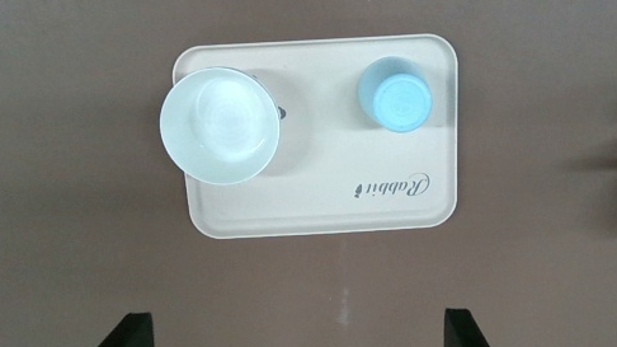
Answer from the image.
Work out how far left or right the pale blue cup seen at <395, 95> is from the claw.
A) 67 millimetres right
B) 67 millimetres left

A

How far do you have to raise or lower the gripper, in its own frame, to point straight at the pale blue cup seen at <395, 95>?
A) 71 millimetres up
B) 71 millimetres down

A

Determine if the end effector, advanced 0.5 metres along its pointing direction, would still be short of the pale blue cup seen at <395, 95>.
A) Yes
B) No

B

